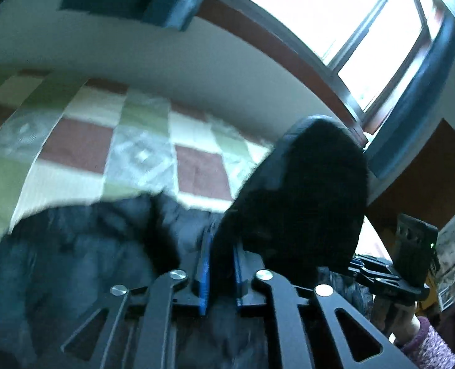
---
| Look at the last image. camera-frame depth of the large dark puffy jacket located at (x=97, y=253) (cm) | 11.4 |
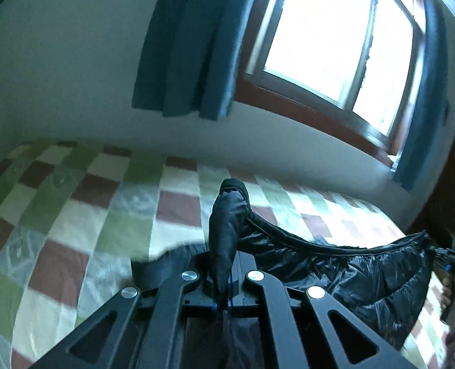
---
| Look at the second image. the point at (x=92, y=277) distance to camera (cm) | 21.4 |
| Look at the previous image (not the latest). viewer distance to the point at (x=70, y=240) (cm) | 10.4 |
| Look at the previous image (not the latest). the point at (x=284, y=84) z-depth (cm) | 54.6 |
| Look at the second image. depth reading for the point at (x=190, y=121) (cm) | 57.6 |
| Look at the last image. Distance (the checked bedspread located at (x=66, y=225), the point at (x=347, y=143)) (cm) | 101.9 |
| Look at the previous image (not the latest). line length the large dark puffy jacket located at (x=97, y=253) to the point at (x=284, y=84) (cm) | 63.4 |
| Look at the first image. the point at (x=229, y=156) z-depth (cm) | 38.6 |
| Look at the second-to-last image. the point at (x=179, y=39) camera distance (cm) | 35.4 |
